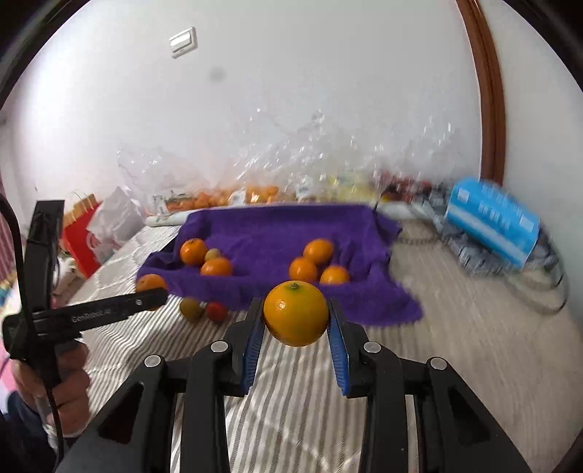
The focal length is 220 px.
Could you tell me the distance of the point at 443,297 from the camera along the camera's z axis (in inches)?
8.35

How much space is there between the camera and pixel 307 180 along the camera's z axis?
1.417 feet

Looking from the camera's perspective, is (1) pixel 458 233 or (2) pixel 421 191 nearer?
(1) pixel 458 233

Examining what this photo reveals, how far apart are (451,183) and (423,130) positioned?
0.154 metres

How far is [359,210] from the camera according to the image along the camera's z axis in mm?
356

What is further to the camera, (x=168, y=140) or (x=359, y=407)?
(x=168, y=140)

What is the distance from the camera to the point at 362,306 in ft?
0.669

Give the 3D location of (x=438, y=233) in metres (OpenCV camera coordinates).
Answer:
(0.238, -0.024, 0.322)

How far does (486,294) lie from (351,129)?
43.6 cm

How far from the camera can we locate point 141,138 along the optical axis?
53.8 cm

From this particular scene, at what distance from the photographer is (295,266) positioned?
254 mm

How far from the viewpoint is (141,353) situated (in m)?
0.194

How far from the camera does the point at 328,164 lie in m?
0.438

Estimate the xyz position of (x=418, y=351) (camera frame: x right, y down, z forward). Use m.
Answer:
(0.111, 0.095, 0.168)

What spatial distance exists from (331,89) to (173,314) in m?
0.538

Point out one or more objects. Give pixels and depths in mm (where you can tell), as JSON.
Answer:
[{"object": "red tomato", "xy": [216, 311], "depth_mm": 227}, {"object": "greenish fruit", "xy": [191, 308], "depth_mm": 232}, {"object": "smaller yellow-orange citrus", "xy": [295, 313], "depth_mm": 97}, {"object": "towel", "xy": [277, 233], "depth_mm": 380}, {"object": "red paper bag", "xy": [82, 236]}]

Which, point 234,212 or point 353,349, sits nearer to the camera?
point 353,349

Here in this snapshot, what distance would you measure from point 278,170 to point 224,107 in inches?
9.35
